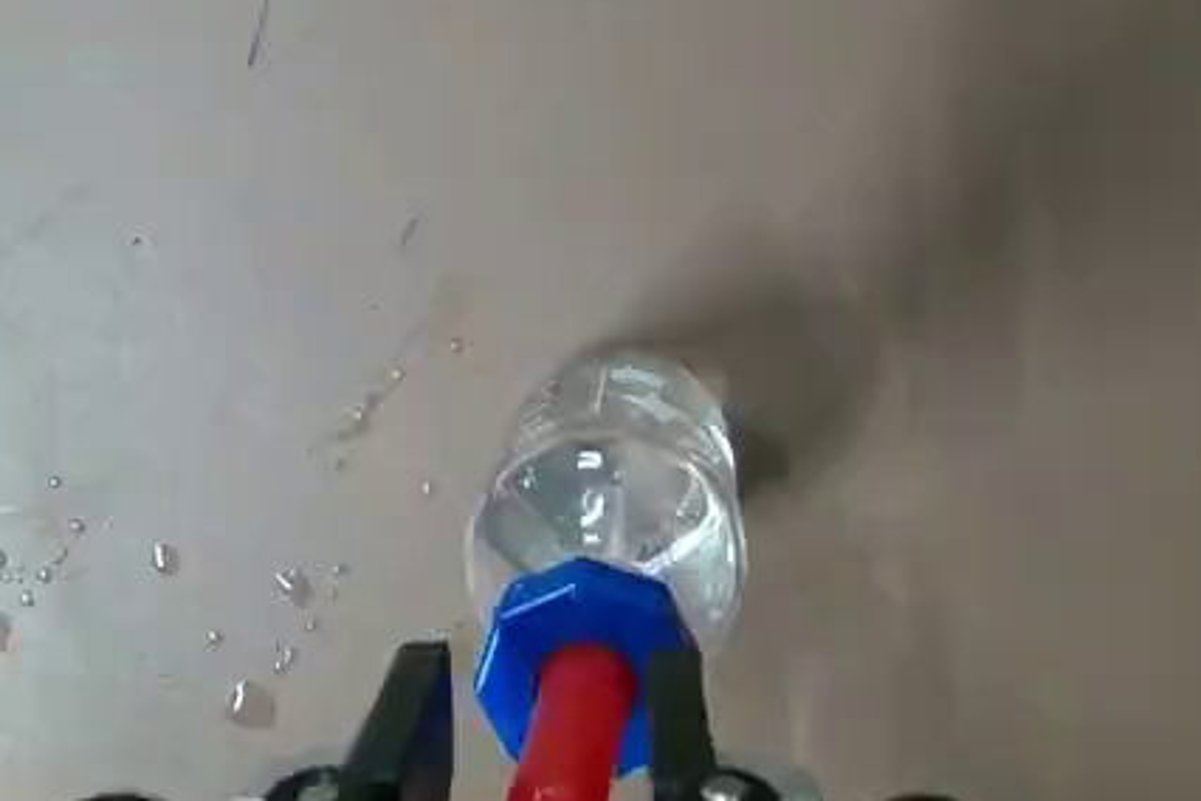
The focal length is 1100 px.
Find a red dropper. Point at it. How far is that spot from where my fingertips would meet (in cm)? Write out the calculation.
Where the fingertips would meet: pixel (552, 700), depth ≈ 15.6 cm
Red dropper: pixel (562, 785), depth ≈ 14.2 cm
Forward = object depth - fingertip depth = 14.2 - 15.6 = -1.4 cm
Right of the fingertips ≈ 0.2 cm
Down from the fingertips ≈ 0.6 cm
Total distance = √(forward² + right² + down²) = √((-1.4)² + 0.2² + 0.6²) = 1.5 cm
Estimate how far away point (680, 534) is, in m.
0.196
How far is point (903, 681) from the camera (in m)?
0.286
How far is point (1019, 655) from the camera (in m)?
0.284
